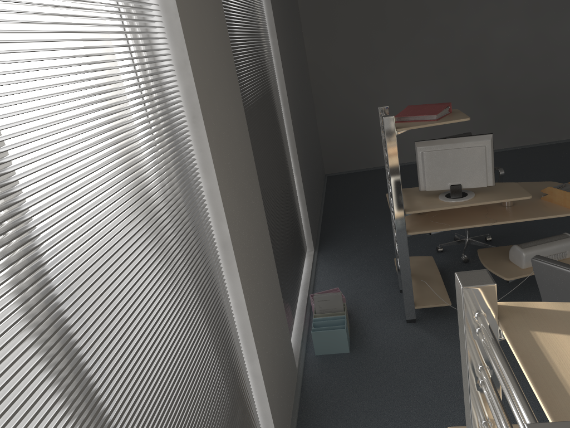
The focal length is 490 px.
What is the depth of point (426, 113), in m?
3.411
